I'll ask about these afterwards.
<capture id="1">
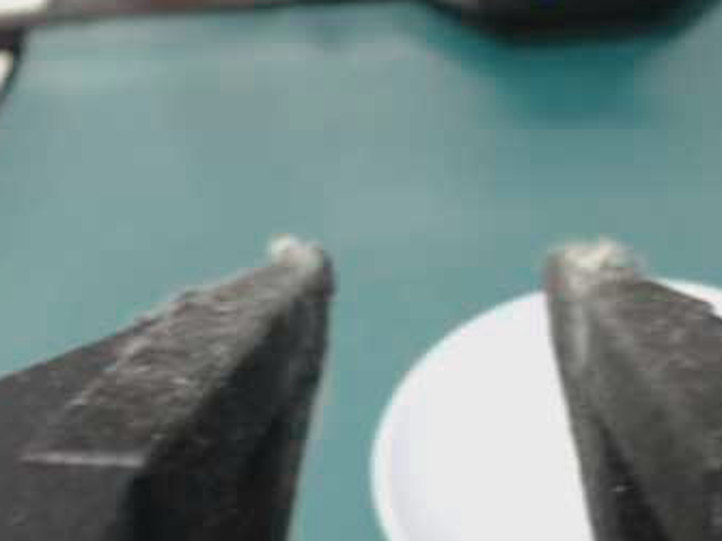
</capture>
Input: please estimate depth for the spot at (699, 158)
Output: It's roughly 25.6 inches from the lens.
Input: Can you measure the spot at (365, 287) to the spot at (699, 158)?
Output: Looks like 6.8 inches.
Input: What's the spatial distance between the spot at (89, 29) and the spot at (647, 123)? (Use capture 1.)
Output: That's roughly 14.1 inches.
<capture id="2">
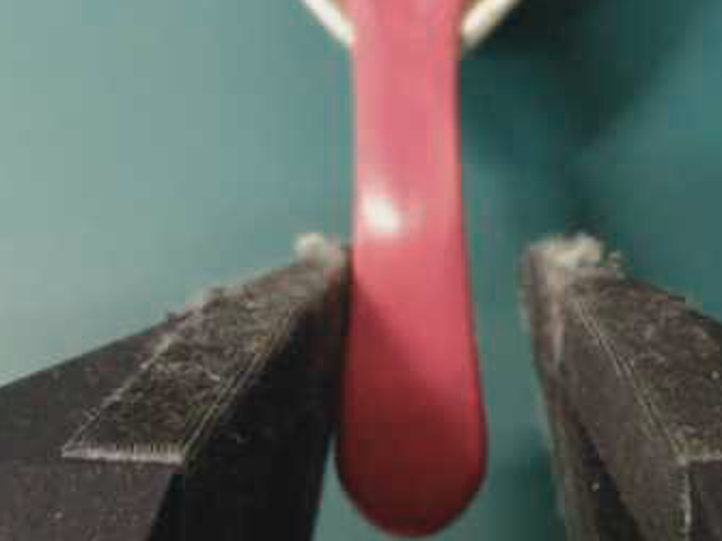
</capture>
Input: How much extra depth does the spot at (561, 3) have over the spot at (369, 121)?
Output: It's 2.0 inches deeper.
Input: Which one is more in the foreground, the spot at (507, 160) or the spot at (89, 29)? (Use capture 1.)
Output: The spot at (507, 160) is nearer.
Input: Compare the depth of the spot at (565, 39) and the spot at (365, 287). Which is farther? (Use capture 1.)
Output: The spot at (565, 39) sits farther back.
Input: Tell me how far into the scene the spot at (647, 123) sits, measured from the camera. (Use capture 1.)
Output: The camera is 26.8 inches from the spot at (647, 123).
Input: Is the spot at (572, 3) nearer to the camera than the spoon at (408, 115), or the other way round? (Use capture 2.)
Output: The spoon at (408, 115) is closest.
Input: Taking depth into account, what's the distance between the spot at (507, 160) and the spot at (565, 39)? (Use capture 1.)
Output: Best guess: 4.7 inches.
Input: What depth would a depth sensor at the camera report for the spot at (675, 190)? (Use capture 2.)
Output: 8.0 inches from the camera.
